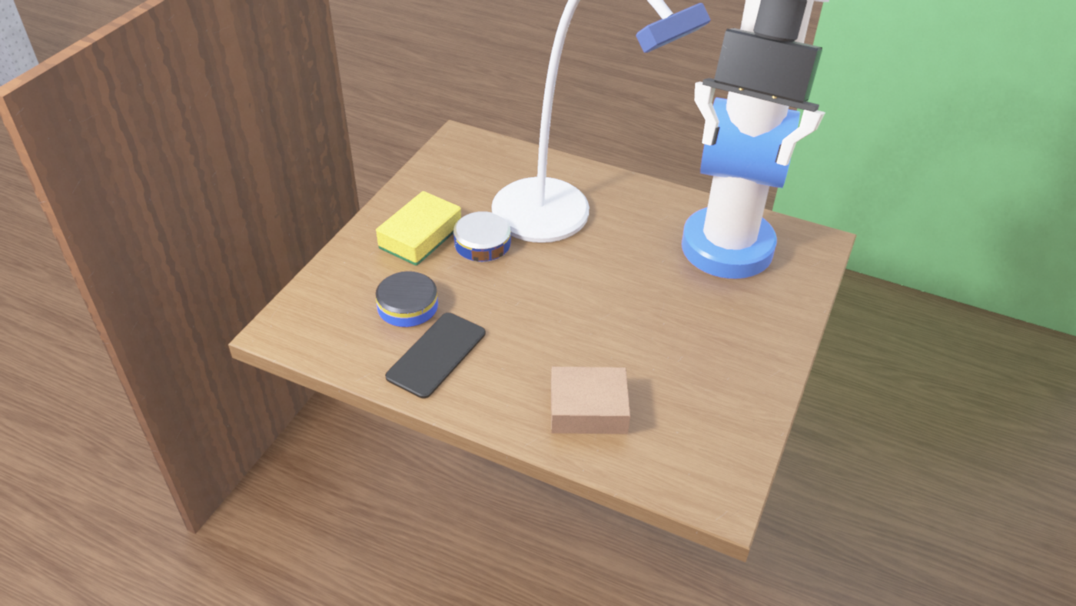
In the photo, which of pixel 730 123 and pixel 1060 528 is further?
pixel 1060 528

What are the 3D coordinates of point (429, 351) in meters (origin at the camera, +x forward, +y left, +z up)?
(1.238, 0.146, -0.064)

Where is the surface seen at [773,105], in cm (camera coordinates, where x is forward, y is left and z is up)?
(119.5, -30.5, 25.5)

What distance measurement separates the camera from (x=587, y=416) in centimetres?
112.8

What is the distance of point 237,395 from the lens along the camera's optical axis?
1.734m

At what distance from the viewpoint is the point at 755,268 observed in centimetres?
135.4

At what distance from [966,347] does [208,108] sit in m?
1.705

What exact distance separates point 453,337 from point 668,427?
1.031ft

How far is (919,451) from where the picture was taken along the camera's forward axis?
1.916m

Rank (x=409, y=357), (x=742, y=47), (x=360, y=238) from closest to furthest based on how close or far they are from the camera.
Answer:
(x=742, y=47) → (x=409, y=357) → (x=360, y=238)

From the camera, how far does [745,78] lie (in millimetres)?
908

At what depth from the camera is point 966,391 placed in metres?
2.037

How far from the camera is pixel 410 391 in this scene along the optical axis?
119.0 centimetres

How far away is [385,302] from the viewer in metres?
1.265

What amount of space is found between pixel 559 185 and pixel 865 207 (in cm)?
101.5

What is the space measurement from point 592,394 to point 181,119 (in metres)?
0.746

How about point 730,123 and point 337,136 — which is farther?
point 337,136
